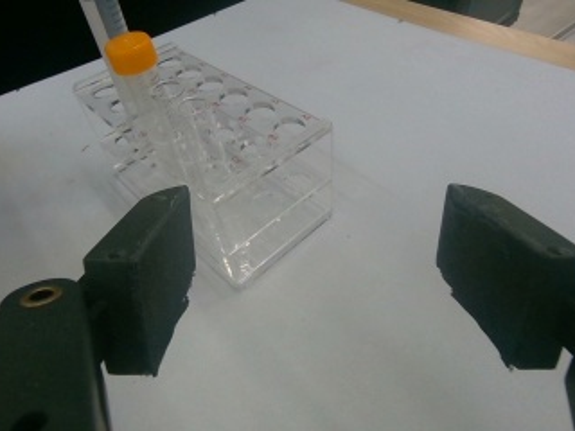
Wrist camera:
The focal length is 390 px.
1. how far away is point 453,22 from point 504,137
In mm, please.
About 260 mm
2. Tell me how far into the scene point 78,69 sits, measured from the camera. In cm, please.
About 42.7 cm
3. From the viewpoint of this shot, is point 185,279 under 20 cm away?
Yes
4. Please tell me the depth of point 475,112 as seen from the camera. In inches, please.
About 12.6 in
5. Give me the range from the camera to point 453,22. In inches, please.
About 18.9 in
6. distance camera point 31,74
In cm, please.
About 56.8 cm
